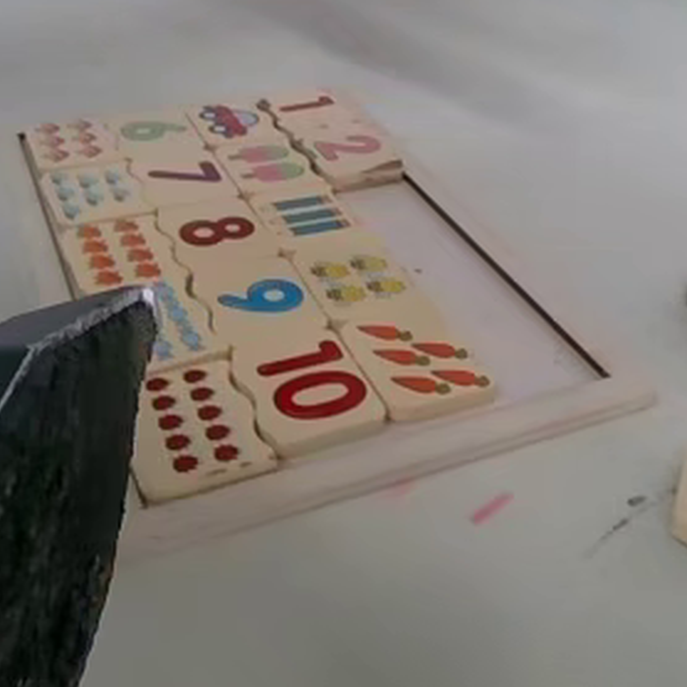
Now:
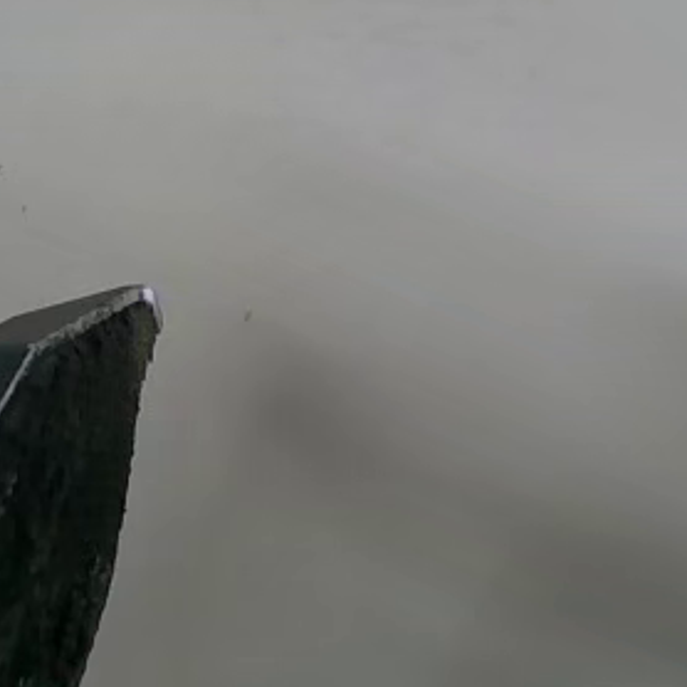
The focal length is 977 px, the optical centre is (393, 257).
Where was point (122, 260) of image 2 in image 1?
out of view
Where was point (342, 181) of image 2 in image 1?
out of view
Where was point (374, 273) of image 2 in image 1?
out of view
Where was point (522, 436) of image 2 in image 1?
out of view
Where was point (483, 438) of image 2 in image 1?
out of view
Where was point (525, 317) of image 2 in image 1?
out of view
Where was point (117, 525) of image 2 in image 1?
on the gripper
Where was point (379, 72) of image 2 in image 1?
out of view
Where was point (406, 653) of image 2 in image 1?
out of view
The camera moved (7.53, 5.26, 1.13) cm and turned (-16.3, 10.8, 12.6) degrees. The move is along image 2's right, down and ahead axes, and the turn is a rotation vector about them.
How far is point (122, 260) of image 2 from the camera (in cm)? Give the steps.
Match in image 1: out of view, so can't triangulate
Depth ≈ 14.2 cm
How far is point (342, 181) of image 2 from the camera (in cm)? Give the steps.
Match in image 1: out of view, so can't triangulate
Depth ≈ 15.3 cm
